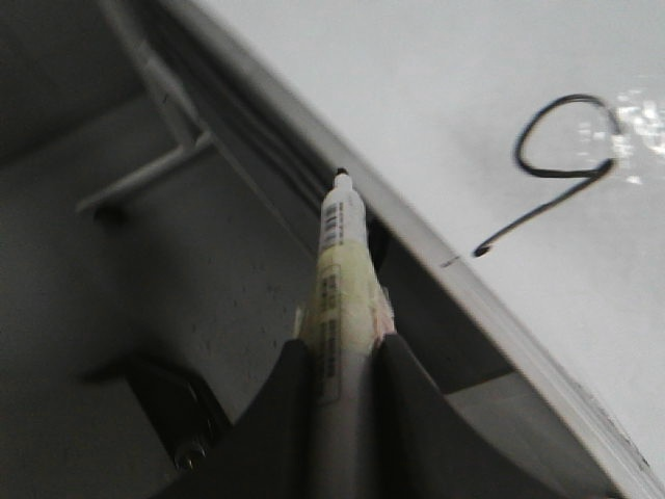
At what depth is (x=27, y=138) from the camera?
1227 mm

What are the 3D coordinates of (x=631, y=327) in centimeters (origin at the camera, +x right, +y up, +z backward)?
(13.5, -4.1, -23.6)

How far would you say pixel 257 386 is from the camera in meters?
1.06

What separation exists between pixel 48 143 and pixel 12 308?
1.351ft

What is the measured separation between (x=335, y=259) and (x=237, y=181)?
113.3 cm

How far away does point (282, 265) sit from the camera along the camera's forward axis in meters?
1.16

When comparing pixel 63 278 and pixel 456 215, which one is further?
pixel 63 278

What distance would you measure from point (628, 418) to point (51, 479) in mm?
597

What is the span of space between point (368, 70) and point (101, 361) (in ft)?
3.25

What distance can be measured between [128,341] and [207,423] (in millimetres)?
294

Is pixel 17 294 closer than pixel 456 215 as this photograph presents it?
No

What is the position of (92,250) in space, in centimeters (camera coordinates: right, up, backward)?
(-55.5, -2.6, -116.7)

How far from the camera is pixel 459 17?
252mm

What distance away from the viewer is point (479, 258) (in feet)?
0.90

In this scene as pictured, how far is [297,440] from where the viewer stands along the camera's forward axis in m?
0.08

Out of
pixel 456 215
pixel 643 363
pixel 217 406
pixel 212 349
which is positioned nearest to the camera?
pixel 643 363

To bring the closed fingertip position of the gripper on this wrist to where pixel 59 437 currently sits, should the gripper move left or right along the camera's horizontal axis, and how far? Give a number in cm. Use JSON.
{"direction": "left", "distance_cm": 34.5}

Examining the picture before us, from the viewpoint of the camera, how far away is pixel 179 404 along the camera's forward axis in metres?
0.92

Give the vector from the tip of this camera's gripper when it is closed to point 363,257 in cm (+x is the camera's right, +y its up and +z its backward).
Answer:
(0.6, 2.7, -2.0)

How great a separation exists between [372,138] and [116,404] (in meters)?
0.69

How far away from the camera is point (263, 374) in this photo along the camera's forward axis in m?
1.07

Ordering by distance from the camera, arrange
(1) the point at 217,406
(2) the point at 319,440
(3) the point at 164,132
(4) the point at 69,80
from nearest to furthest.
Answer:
(2) the point at 319,440 → (1) the point at 217,406 → (4) the point at 69,80 → (3) the point at 164,132

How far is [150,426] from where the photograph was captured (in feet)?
2.74

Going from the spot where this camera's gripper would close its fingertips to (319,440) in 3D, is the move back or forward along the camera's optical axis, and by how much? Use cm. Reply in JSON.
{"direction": "back", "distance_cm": 2.7}

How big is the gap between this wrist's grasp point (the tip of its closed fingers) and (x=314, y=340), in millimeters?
12

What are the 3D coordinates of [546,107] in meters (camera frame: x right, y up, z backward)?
(0.097, 0.061, -0.238)

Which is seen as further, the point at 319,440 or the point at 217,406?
the point at 217,406
